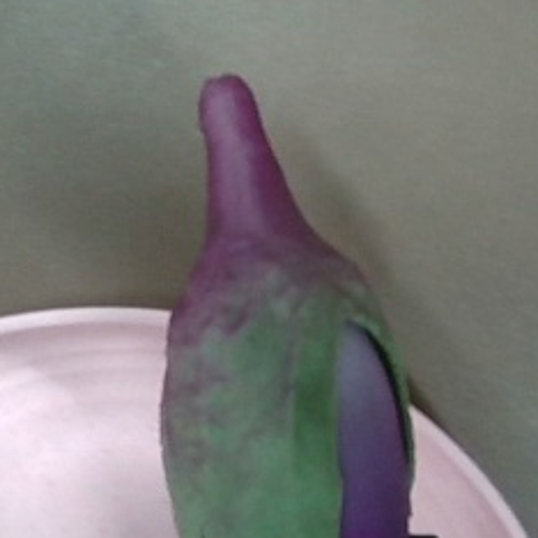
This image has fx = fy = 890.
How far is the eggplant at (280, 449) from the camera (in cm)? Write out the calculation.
Actual size ≈ 3.6 cm
Edge pixels: (164, 449), (412, 449)
Size in pixels = 412 - 164 = 248 px
Depth = focal length * actual size / size in pixels = 890 * 3.6 / 248 = 12.9 cm
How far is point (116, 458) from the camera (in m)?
0.199
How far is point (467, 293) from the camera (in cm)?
20.8
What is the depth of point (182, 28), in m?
0.191
